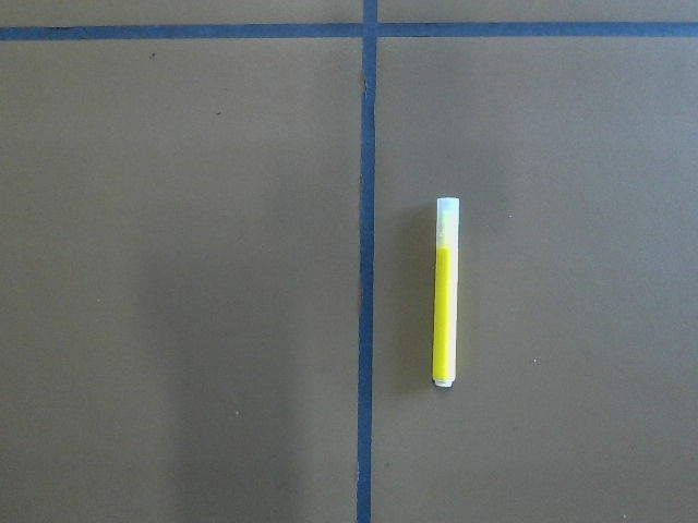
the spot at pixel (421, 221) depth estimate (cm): 36.3
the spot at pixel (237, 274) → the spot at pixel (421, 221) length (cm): 13.9
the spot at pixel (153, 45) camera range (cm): 36.9
